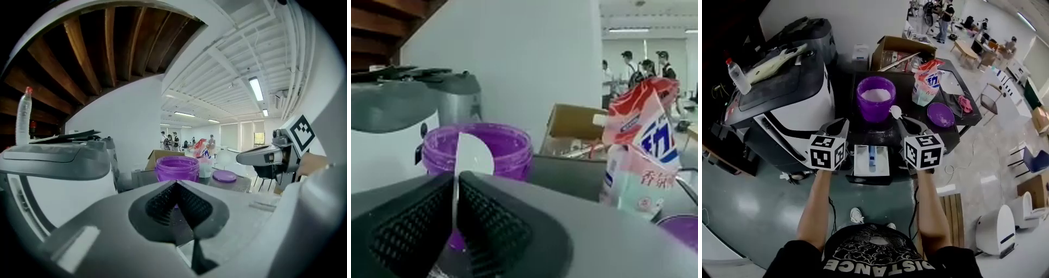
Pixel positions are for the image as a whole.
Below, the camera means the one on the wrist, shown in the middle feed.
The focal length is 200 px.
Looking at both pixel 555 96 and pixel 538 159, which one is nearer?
pixel 538 159

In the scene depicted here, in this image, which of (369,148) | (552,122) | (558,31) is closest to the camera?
(369,148)

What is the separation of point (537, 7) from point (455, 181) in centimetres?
154.0

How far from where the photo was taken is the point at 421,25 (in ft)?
4.443

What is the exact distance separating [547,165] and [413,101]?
434mm

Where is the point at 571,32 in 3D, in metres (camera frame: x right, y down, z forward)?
(0.384, -0.756, 1.362)

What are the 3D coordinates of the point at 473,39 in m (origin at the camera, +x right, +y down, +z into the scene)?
(-0.375, -0.777, 1.400)

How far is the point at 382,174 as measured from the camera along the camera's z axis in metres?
0.435

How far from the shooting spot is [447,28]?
1.361 m

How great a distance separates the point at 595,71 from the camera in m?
1.480

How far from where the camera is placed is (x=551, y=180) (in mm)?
522

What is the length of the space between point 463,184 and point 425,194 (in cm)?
2.5

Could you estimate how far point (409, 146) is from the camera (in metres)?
0.510

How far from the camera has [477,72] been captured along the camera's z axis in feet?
4.941

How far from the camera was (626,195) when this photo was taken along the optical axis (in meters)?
0.364

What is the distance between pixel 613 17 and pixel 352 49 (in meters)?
4.329

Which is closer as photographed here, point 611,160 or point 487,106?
point 611,160
